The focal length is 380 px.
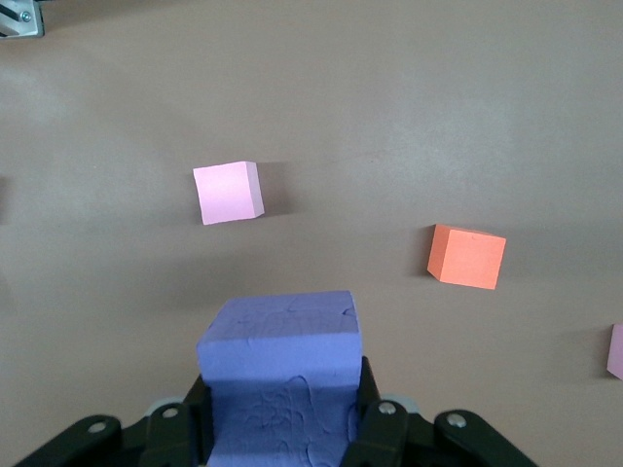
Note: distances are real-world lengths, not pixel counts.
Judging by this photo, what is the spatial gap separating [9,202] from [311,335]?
53.6 cm

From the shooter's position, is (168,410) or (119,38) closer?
(168,410)

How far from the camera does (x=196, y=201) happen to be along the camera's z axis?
0.472 metres

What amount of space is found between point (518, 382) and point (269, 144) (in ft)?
1.449

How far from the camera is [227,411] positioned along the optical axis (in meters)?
0.129

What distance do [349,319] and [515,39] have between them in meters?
0.450

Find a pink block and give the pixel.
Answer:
(615, 351)

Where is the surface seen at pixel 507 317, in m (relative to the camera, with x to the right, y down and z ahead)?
(0.246, 0.105, 0.474)

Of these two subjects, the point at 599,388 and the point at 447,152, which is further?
the point at 599,388

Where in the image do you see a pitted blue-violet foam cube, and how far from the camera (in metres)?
(280, 374), 0.127 metres

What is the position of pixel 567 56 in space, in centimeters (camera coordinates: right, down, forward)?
(29.2, -20.6, 43.1)

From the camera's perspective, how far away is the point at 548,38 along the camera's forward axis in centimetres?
42.9

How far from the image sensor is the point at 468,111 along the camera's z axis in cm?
44.4

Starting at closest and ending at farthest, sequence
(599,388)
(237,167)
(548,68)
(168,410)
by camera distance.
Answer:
(168,410) → (237,167) → (548,68) → (599,388)

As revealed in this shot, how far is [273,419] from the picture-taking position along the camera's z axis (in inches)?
5.01

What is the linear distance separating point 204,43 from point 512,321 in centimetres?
51.2

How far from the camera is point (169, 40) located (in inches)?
17.63

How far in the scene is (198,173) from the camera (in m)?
0.408

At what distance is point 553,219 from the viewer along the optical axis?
456 millimetres
